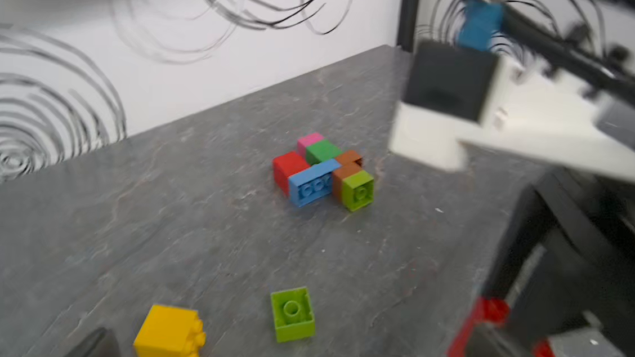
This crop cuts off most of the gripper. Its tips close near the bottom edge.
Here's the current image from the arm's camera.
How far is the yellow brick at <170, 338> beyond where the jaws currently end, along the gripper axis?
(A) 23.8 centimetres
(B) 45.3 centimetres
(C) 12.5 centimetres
(C) 12.5 centimetres
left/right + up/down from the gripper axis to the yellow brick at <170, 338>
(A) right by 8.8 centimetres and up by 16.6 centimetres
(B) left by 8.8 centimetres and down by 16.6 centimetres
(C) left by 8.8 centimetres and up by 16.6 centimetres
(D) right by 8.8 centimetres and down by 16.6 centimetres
(B) left by 8.8 centimetres and down by 16.6 centimetres
